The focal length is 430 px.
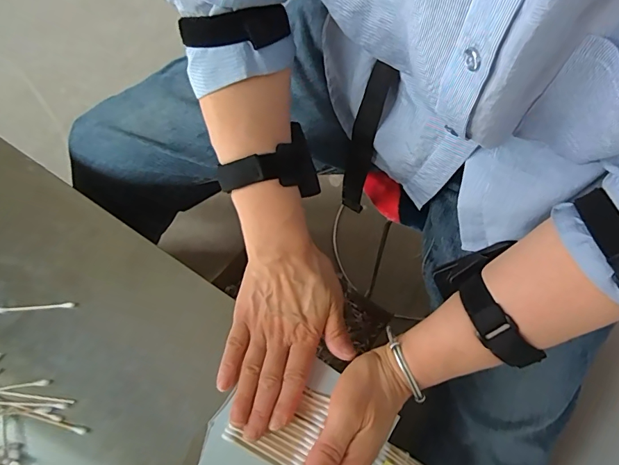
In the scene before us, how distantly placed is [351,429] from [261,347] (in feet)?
0.385

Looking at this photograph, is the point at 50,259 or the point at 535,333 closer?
the point at 535,333

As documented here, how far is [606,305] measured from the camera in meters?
0.260

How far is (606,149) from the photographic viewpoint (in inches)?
9.08

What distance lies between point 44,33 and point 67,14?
8.5 cm

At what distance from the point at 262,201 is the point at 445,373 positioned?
0.195 m

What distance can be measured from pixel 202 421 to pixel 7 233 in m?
0.283

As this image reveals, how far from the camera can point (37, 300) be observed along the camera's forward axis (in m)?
0.434

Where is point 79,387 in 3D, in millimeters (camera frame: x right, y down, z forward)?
(-203, 137, 402)

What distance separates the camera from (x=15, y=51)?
1.182 m

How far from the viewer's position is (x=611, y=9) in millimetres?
168

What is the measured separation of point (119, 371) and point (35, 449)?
0.276ft

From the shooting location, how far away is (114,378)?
16.01 inches

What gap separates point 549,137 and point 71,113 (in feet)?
3.804

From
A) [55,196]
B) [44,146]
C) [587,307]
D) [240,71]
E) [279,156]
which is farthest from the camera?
[44,146]

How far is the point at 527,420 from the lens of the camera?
1.301 ft

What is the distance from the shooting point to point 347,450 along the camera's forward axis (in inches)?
11.85

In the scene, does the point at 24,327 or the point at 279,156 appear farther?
the point at 24,327

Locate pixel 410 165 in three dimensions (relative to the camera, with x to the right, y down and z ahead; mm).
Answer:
(95, -62, 391)

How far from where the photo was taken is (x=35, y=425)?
15.37 inches

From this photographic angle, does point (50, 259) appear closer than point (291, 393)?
No

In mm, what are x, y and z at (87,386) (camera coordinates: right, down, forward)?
(-196, 136, 403)

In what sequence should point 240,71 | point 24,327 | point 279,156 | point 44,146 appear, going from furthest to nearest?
point 44,146
point 24,327
point 279,156
point 240,71
